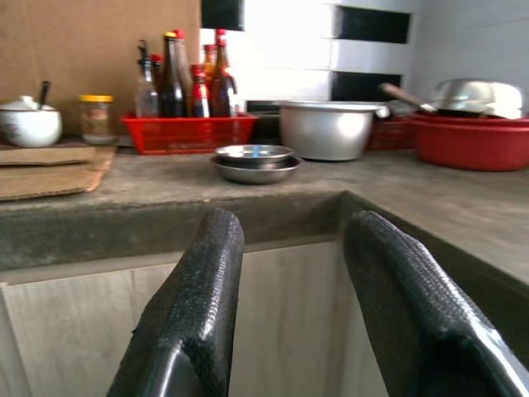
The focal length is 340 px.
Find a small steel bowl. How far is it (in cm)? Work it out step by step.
Position in the image: (254, 175)
Edges: (217, 170), (295, 169)
Size in pixels = sqrt((295 - 217)**2 + (170 - 169)**2) = 78 px
Real size ~ 12.7 cm
Distance from the camera = focal length * real size / size in pixels = 340 * 12.7 / 78 = 55.4 cm
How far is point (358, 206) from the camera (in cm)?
50.4
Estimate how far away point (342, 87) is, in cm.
110.3
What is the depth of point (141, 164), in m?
0.687
